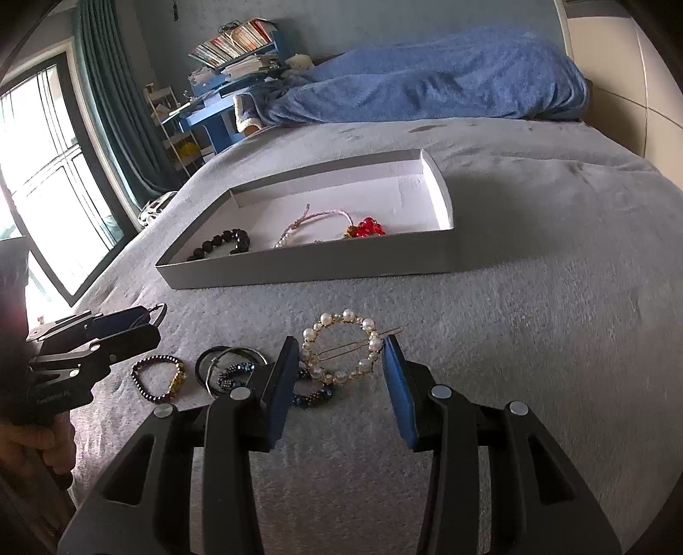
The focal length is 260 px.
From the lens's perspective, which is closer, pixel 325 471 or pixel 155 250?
pixel 325 471

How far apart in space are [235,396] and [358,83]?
104.2 centimetres

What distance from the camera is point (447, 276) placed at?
179mm

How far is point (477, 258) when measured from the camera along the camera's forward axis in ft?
0.603

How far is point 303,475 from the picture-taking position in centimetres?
10.2

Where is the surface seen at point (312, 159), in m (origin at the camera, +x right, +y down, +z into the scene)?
(-0.051, -0.242, 0.488)

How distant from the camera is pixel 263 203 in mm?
366

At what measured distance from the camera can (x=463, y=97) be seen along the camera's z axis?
0.637 meters

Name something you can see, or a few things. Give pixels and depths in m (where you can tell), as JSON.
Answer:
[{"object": "round pearl hair clip", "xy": [349, 315], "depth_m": 0.132}, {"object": "window", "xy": [51, 192]}]

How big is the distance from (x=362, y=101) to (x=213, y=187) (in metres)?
0.615

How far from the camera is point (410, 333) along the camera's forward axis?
0.153 metres

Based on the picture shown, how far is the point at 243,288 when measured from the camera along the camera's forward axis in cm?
22.5

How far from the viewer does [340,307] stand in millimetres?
182

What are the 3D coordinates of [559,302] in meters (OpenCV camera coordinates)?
(0.150, 0.015, 0.131)

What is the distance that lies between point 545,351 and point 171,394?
25.0 centimetres

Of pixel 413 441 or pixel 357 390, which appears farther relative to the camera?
pixel 357 390

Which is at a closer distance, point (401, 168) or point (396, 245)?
point (396, 245)

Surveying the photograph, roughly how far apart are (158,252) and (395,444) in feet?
1.389
